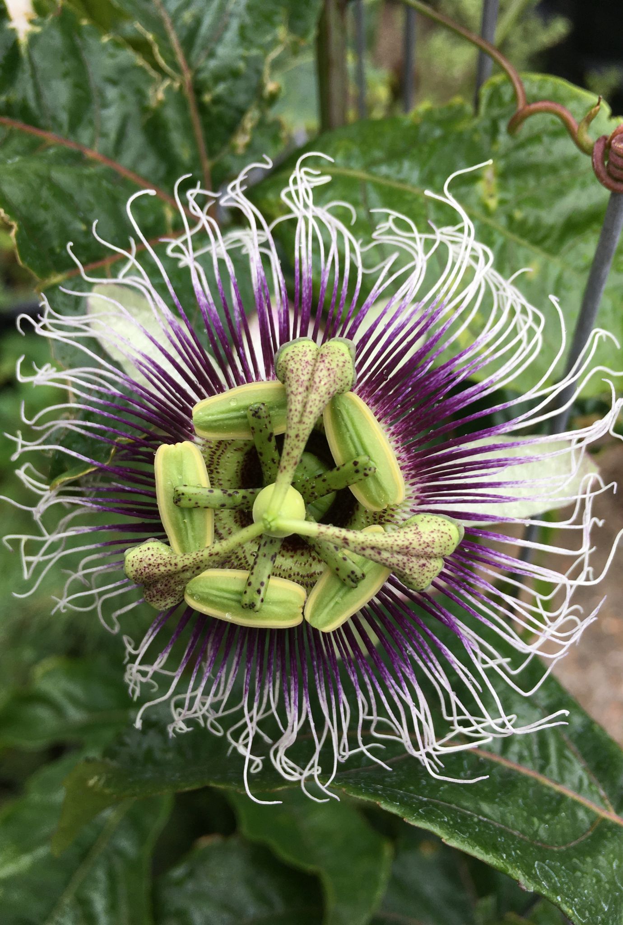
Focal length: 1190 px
Seen from the camera, pixel x=498, y=214 lies further off than the flower center at x=286, y=504 by about 3cm.
Comparing pixel x=488, y=633 with the passion flower, the nearer to the camera is the passion flower.
The range from the camera to the pale green sepal at x=528, y=475 is 15cm.
The passion flower at x=314, y=479 and the pale green sepal at x=528, y=475 are 3cm apart.
Pixel x=166, y=553 appears at a camera distance of 13cm.
Pixel x=80, y=266 lies at roughly 15cm from the camera.
